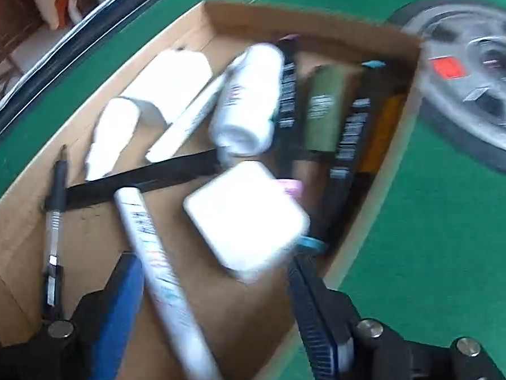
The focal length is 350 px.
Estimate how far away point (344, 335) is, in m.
0.071
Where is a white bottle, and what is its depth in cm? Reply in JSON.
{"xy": [243, 117], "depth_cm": 20.1}
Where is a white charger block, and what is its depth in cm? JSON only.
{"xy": [243, 213], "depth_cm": 17.4}
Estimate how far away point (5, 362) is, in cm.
6.5
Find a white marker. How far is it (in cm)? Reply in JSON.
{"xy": [184, 333], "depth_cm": 15.5}
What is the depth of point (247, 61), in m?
0.229
